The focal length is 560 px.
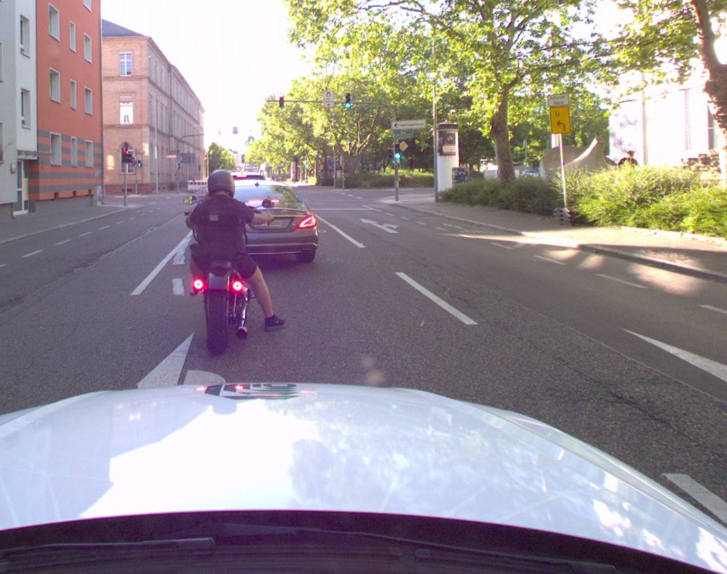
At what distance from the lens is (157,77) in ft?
158

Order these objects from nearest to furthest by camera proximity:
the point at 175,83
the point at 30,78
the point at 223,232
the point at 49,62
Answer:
the point at 223,232 < the point at 30,78 < the point at 49,62 < the point at 175,83

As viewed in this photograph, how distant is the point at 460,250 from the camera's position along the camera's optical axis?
1175cm

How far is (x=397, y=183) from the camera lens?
2019 inches

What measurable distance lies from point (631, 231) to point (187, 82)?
6215 cm

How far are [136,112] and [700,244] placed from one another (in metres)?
42.8

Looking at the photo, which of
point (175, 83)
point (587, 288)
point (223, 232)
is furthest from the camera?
point (175, 83)

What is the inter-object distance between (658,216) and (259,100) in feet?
211

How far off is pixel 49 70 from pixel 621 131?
3210cm

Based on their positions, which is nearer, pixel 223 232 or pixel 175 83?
pixel 223 232

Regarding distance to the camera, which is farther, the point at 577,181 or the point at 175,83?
the point at 175,83

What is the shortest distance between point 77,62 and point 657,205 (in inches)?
936

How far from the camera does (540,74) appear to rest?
2616 centimetres

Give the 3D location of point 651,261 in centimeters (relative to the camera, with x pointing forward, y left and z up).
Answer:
(1087, -469, 56)

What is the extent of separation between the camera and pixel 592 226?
15.5 metres

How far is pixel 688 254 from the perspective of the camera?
1101 centimetres

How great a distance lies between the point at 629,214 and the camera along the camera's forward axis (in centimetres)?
1455

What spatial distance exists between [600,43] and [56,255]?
1719 cm

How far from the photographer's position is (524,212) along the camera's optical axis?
771 inches

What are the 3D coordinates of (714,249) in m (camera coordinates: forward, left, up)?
(11.48, -5.95, 0.81)

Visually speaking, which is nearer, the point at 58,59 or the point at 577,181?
the point at 577,181

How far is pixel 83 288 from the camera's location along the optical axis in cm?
734

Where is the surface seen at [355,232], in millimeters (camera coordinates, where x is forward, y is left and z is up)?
(14574, 326, 1381)
